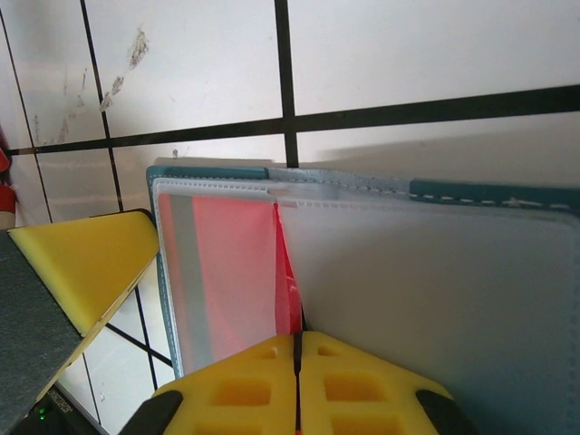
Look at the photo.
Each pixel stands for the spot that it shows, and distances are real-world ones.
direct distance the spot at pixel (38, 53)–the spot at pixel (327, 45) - 17cm
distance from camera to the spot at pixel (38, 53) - 18cm
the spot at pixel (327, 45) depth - 8cm
